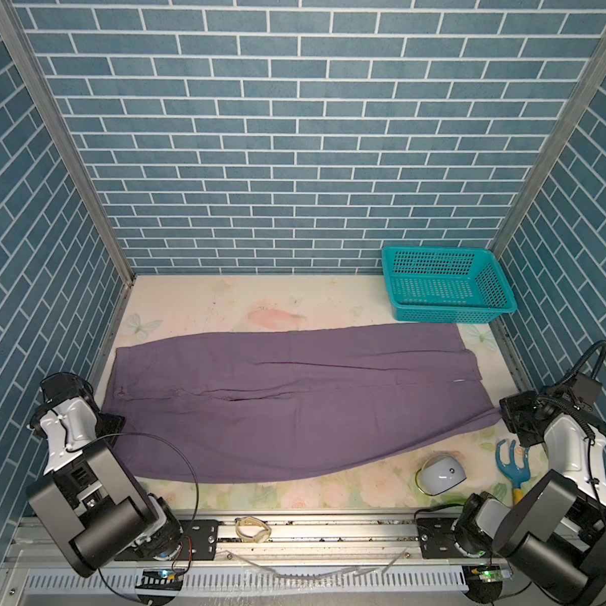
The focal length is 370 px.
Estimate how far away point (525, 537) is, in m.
0.434
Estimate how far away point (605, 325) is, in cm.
79.0
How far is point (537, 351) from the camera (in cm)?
100.8
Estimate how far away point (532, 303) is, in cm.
101.9
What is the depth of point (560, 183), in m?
0.925
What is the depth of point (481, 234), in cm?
115.1
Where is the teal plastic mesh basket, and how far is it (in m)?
(421, 284), 1.217 m
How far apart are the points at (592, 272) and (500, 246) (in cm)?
35.4
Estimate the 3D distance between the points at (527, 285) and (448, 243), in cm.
25.7
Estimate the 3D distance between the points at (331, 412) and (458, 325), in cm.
47.7
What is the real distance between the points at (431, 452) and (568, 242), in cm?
60.0
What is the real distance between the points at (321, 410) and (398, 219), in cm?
60.3
